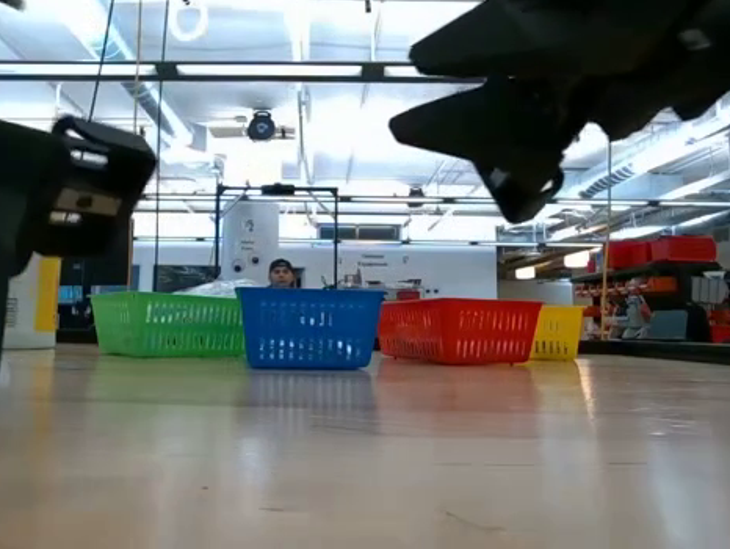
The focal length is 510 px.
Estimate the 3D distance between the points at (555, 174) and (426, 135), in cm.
8.8
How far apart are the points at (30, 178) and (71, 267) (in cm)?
6.2
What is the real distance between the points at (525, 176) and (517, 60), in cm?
7.2
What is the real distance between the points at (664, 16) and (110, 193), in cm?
19.8
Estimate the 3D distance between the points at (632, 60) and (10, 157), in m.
0.199
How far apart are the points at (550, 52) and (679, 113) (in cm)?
11.0
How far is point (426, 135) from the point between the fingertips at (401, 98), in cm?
2.2
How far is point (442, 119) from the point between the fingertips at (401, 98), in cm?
2.9
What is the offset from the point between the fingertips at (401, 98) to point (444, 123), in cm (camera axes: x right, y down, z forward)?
2.1, 0.4, 2.0
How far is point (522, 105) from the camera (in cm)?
23.2
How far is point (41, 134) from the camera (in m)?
0.153
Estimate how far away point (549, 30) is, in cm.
17.0
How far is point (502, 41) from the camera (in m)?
0.173
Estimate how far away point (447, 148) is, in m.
0.214
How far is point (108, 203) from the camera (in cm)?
19.9
